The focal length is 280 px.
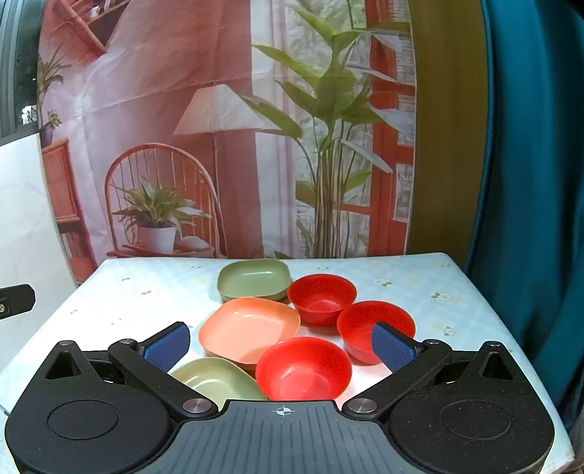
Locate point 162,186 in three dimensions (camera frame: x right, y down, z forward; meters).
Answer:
(-0.363, -0.148, 0.729)

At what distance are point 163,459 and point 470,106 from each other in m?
0.86

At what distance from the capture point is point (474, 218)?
28.39 inches

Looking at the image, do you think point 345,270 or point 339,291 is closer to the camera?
point 339,291

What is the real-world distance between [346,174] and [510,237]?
407 millimetres

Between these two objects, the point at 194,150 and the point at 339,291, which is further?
the point at 194,150

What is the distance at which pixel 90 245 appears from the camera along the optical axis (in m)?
0.84

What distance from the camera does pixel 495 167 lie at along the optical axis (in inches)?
20.52

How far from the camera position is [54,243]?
36.30 inches

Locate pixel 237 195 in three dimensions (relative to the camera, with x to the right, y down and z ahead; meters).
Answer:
(-0.141, -0.110, 0.723)

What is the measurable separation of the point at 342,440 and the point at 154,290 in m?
0.62

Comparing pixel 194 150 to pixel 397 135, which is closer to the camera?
pixel 397 135

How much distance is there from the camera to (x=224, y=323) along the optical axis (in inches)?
17.69

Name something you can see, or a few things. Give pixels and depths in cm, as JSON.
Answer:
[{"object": "flowered tablecloth", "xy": [425, 281], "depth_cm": 56.6}]

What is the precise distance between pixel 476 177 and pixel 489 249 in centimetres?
28.1

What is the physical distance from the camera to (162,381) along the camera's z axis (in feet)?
0.20

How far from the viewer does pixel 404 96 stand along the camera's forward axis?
1.878 ft

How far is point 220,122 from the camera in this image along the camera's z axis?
645 mm
